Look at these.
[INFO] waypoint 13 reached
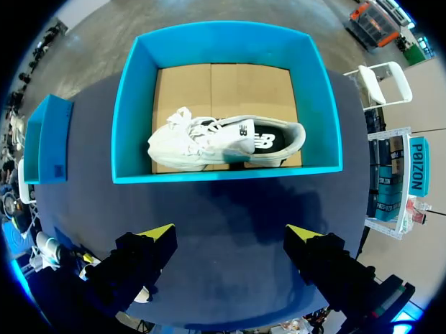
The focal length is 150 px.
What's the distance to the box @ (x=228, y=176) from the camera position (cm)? 19.1
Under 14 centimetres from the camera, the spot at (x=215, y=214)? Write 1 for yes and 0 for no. 0
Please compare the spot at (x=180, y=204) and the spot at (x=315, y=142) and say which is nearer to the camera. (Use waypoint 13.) spot at (x=315, y=142)
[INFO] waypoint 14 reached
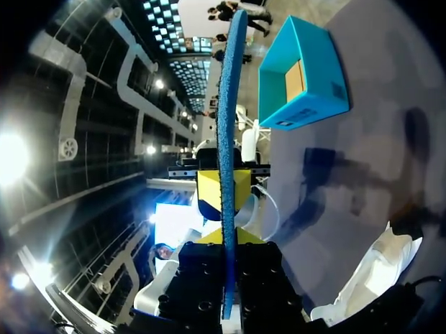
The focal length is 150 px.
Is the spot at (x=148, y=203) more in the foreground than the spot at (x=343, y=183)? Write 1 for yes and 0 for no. 0
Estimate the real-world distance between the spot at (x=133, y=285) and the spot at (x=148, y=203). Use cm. 387.0
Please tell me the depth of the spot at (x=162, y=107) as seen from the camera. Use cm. 651.4
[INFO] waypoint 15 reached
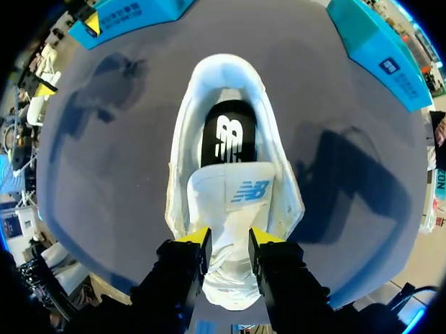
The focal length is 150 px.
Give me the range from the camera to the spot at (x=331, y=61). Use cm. 19.3
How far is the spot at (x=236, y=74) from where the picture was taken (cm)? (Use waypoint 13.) 32.6
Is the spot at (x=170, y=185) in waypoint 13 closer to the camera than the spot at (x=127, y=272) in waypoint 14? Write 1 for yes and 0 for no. 1
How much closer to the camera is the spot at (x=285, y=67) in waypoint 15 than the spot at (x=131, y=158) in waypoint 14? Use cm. 494.8
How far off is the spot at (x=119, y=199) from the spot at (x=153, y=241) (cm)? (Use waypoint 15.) 8.8
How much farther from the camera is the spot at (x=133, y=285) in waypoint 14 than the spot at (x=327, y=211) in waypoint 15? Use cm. 386.2
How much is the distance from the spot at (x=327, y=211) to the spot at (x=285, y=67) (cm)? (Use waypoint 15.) 24.5
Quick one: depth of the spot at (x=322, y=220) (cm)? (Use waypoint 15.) 18.9
